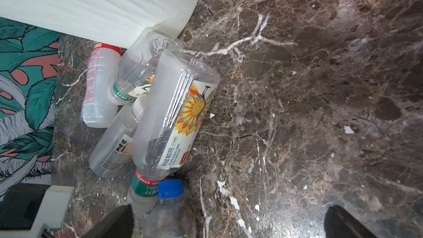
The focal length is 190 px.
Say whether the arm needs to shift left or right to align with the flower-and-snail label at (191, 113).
left
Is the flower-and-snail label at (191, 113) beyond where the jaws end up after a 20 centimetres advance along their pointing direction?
no
